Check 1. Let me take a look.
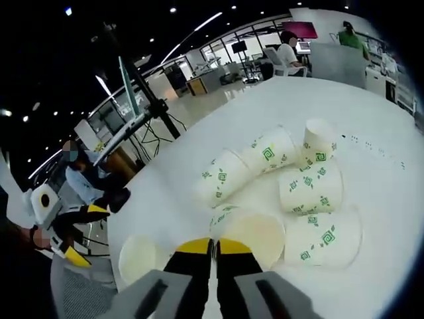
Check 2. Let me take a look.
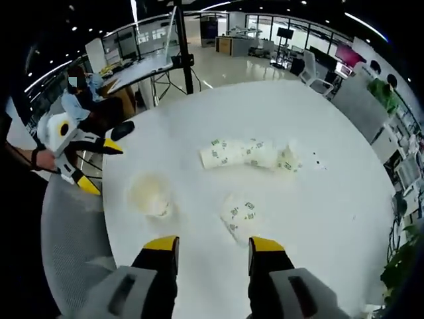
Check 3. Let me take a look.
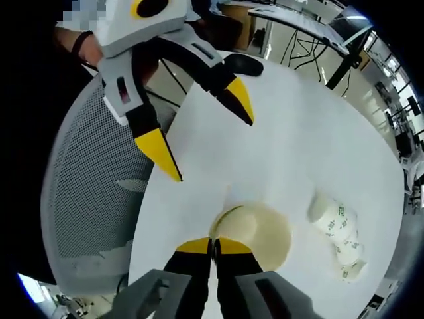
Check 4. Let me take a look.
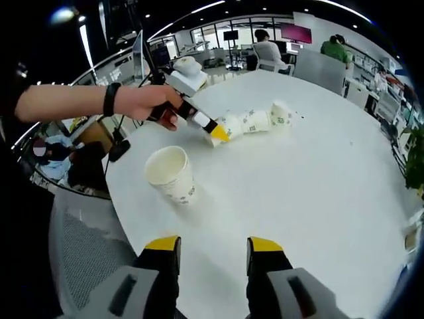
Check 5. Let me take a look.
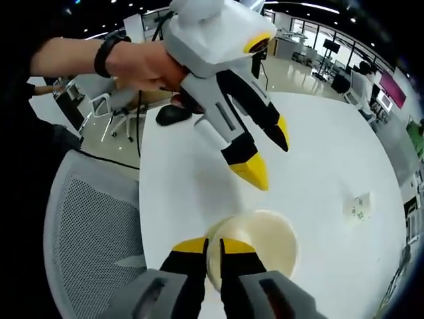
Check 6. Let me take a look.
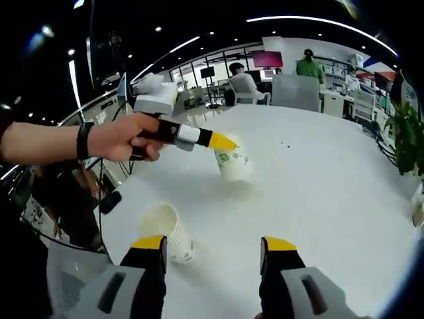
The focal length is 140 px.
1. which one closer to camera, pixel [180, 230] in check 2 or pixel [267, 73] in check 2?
pixel [180, 230] in check 2
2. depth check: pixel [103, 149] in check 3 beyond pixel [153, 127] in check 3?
yes
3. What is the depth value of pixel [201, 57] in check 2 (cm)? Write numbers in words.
three hundred twenty-one centimetres
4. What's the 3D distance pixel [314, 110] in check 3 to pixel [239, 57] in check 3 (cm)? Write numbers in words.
twenty-two centimetres
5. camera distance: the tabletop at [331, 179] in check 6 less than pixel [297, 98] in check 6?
yes
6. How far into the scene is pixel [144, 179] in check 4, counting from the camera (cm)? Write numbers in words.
thirty-three centimetres
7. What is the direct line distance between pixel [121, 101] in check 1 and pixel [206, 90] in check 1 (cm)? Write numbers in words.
three hundred forty-four centimetres
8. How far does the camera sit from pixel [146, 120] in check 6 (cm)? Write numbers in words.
nineteen centimetres
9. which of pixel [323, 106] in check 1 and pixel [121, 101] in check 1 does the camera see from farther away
pixel [121, 101] in check 1
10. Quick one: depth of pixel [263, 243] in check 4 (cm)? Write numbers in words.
nine centimetres
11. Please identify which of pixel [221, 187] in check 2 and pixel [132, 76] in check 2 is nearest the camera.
pixel [221, 187] in check 2
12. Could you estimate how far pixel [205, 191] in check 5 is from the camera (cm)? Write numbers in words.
twenty-five centimetres
